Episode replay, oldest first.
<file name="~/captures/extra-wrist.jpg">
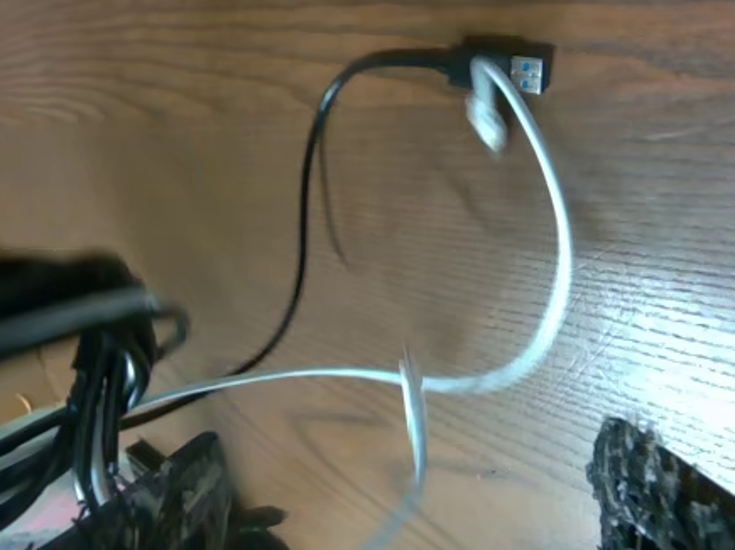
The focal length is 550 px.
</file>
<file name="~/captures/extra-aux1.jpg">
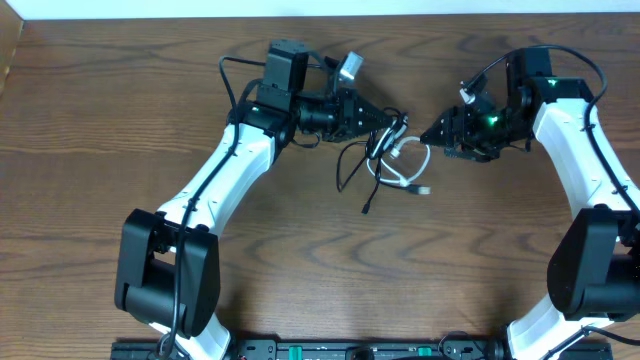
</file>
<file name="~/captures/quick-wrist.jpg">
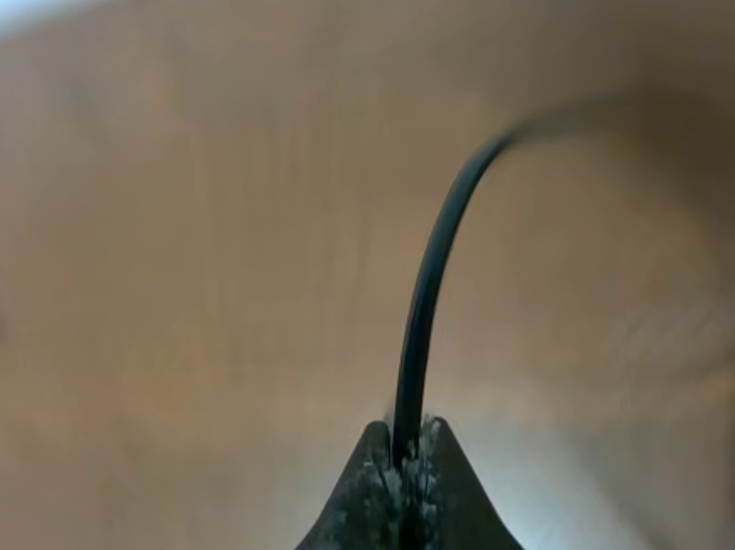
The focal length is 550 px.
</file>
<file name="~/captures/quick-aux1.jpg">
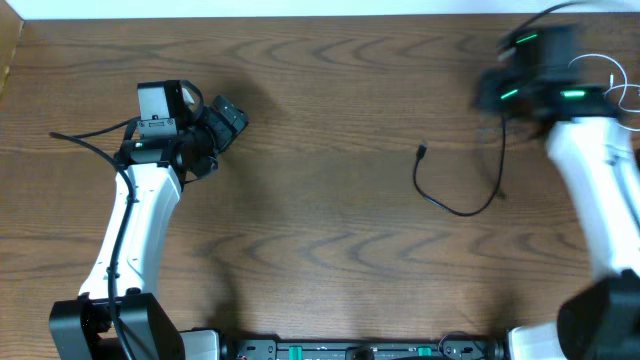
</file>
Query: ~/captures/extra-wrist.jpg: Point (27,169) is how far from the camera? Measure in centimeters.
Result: 65.0 centimetres
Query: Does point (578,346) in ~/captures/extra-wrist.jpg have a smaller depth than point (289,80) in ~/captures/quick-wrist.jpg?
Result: yes
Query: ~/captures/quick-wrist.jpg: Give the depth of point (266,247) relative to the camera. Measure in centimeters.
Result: 35.5 centimetres
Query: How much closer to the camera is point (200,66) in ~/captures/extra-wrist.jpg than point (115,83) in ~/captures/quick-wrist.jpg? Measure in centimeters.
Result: 8.7 centimetres
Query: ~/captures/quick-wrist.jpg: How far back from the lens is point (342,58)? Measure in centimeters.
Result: 35.4 centimetres
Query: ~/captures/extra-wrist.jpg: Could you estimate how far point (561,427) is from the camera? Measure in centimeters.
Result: 23.5 centimetres
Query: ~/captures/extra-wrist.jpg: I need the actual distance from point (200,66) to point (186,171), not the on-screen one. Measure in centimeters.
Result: 8.0 centimetres
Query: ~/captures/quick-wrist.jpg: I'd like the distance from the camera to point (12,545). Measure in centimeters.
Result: 39.7 centimetres
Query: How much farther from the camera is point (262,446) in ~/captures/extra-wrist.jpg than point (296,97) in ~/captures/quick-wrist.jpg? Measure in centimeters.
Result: 9.1 centimetres
